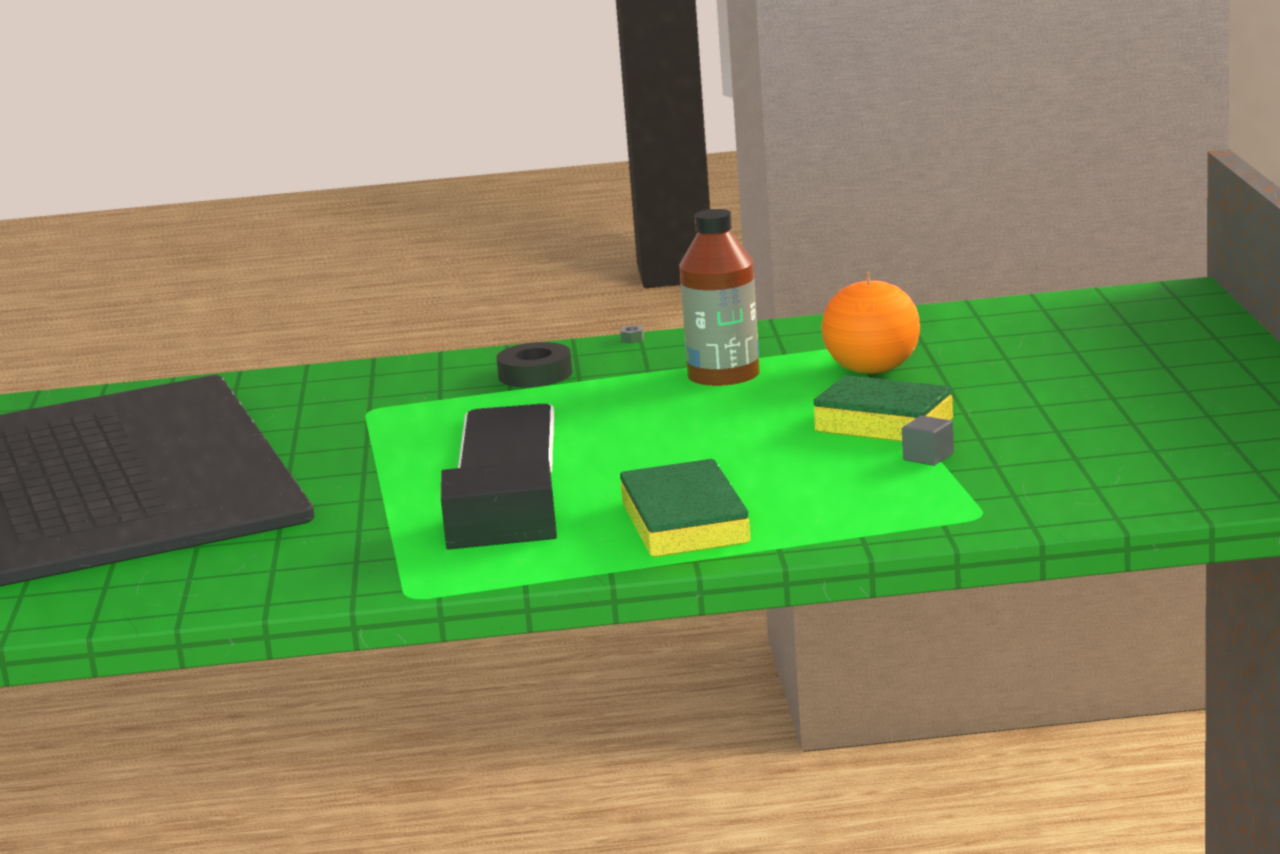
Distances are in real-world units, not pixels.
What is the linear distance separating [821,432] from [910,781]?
141.0 centimetres

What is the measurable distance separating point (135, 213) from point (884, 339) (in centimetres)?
467.9

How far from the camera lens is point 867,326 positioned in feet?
6.516

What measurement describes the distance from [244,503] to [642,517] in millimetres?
321

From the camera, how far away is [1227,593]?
7.401ft

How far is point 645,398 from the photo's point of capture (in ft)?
6.613

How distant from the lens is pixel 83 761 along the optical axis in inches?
136.29

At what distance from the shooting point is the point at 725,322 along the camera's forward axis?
6.599ft

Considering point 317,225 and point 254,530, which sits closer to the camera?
point 254,530

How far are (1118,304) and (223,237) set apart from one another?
4.216m

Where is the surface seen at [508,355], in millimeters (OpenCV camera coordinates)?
(-113, -61, 2090)

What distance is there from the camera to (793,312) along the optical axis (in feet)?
10.177

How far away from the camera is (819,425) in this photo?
6.252 feet

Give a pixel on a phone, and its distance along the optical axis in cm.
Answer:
(507,435), 193.4 cm

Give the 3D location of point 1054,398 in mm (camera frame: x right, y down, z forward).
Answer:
(331, -23, 1942)

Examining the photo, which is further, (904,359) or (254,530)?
(904,359)

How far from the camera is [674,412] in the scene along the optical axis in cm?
197.8

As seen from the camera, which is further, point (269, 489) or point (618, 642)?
point (618, 642)

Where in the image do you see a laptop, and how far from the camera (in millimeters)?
(136, 478), 1895 millimeters
